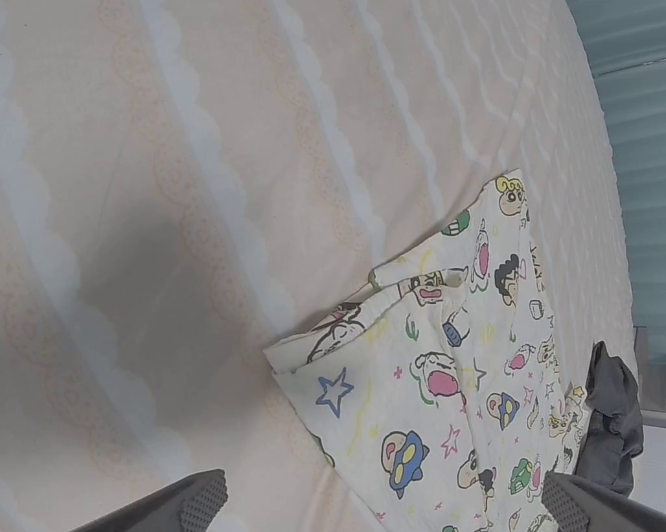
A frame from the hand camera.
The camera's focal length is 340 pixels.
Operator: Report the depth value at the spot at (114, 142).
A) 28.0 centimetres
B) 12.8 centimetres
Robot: B
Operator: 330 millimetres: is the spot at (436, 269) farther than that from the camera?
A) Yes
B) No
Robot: B
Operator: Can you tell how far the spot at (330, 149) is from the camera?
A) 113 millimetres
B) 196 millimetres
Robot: B
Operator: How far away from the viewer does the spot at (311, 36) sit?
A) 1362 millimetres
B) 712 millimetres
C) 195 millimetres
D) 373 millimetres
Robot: C
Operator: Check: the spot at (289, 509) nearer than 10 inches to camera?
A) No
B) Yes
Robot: B
